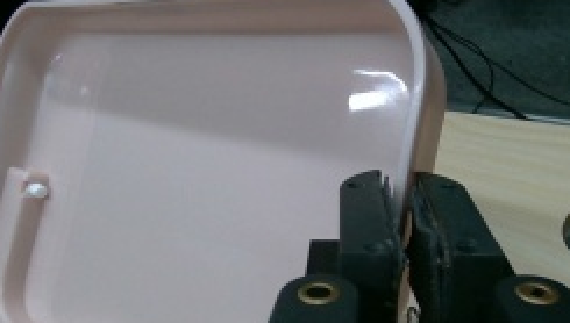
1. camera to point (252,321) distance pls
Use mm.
175
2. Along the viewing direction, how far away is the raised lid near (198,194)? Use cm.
20.2
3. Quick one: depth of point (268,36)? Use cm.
19.3
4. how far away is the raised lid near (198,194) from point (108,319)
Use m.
0.070
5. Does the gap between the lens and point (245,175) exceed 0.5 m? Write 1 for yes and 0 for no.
0
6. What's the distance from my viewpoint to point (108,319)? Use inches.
8.7
